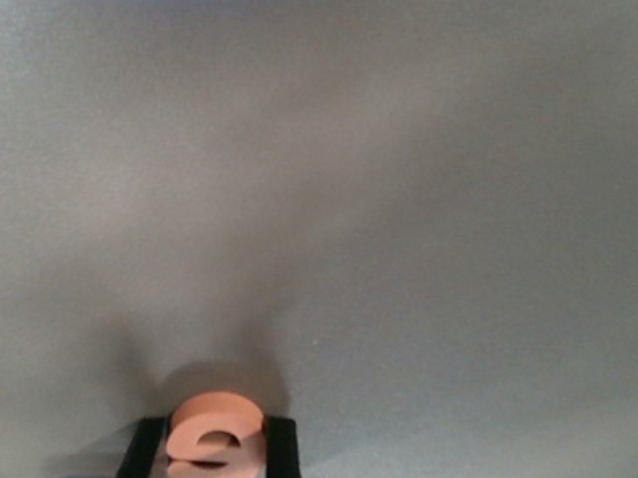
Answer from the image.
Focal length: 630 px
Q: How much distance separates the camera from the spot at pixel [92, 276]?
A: 136 millimeters.
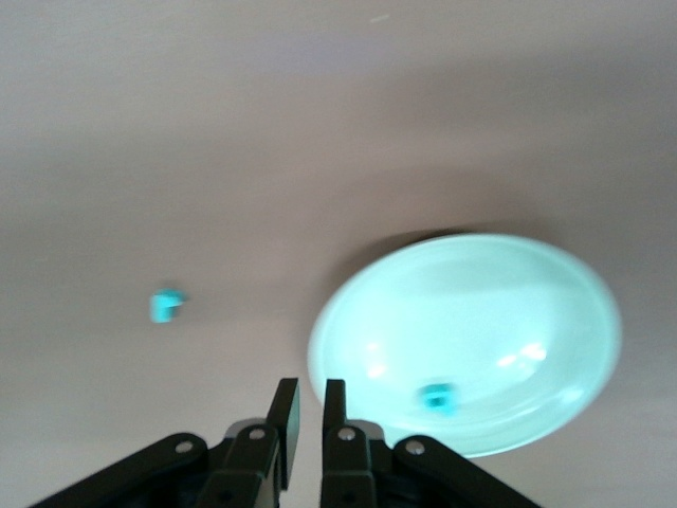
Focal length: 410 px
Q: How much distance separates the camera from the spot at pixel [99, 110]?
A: 229 millimeters.
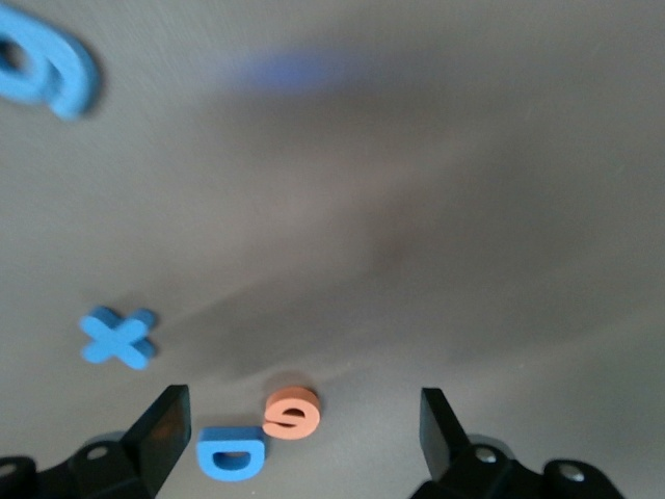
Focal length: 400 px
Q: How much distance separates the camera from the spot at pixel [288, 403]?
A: 180 millimeters.
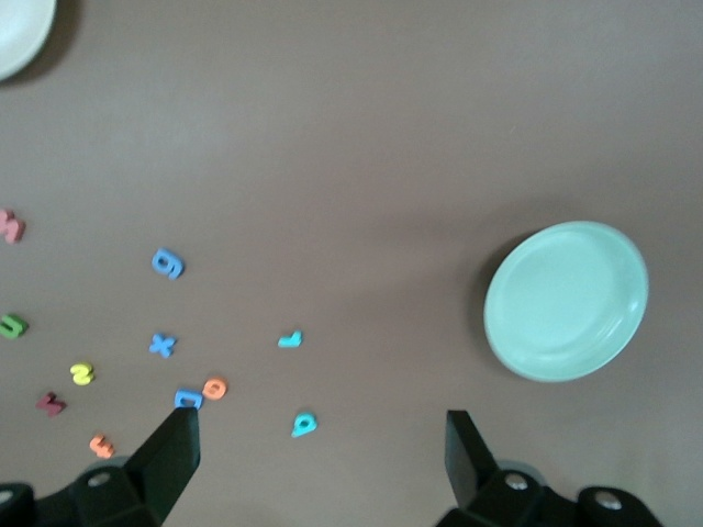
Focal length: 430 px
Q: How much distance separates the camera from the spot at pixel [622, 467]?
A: 597 millimeters.
